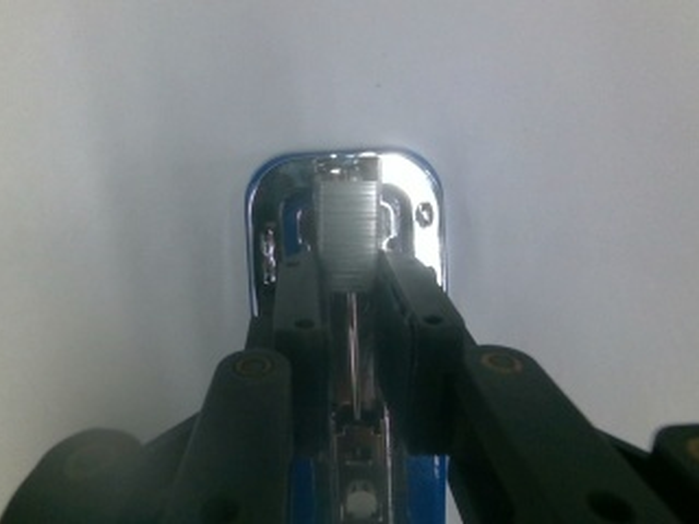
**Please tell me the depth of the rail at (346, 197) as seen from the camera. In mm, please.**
93 mm.

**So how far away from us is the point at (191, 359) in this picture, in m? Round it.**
0.15 m.

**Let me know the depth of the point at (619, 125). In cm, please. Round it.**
15 cm.

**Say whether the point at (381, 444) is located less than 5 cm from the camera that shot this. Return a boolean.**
False

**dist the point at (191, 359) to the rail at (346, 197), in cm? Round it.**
8 cm.

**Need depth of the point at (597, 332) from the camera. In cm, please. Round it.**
15 cm.

